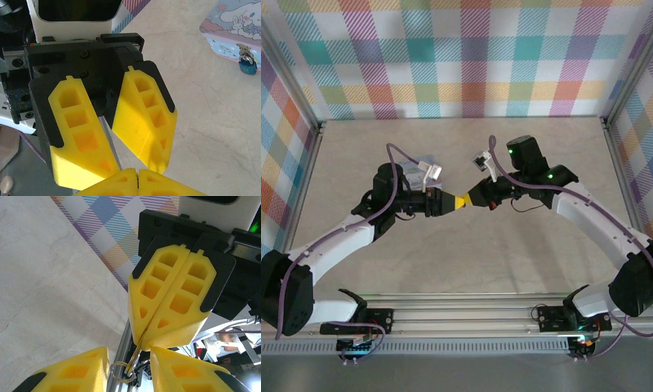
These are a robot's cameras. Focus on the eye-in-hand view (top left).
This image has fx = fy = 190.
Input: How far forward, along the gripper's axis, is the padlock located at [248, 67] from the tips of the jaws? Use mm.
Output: 240 millimetres.
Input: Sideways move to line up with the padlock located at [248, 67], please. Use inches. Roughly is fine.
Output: Estimate: 7 inches to the right.
